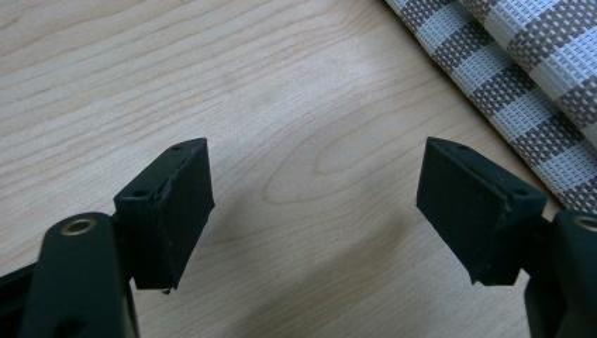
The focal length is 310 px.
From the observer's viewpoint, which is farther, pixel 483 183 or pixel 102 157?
pixel 102 157

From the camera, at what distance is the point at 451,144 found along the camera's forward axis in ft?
0.28

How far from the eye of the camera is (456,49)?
4.59 inches

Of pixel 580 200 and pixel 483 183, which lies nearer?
pixel 483 183

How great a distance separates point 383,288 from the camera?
0.335 feet

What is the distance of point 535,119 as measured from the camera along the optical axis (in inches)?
4.10

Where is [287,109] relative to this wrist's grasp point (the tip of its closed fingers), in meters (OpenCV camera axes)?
(-0.009, -0.020, 0.016)

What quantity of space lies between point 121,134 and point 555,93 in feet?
0.49

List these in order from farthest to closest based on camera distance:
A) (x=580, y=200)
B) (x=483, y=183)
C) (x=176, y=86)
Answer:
(x=176, y=86), (x=580, y=200), (x=483, y=183)

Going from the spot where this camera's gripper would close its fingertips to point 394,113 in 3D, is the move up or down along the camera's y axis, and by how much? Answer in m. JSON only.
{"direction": "up", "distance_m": 0.018}

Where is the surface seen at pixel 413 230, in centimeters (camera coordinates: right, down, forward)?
(4.1, 2.2, 10.8)

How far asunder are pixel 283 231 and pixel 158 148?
0.06m

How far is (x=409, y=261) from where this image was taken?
4.14 inches

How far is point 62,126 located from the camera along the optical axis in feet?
0.39

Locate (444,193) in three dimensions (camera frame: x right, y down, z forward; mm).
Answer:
(40, 7, 84)

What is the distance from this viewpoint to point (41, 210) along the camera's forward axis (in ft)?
0.36

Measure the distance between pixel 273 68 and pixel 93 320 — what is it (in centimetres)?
10.9

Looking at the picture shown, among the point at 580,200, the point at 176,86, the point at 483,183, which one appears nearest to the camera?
the point at 483,183

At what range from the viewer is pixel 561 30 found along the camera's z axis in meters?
0.09

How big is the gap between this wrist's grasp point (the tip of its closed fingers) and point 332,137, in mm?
17

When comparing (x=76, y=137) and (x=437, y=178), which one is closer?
(x=437, y=178)

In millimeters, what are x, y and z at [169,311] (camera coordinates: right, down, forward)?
(-42, 47, 99)

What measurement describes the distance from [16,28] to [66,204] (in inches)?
3.45

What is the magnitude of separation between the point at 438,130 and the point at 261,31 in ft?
0.28

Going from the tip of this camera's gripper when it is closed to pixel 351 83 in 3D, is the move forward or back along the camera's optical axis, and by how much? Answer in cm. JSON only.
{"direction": "forward", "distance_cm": 2.0}

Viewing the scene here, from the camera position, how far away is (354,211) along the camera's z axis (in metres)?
0.11

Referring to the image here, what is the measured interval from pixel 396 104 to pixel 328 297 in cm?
7.9
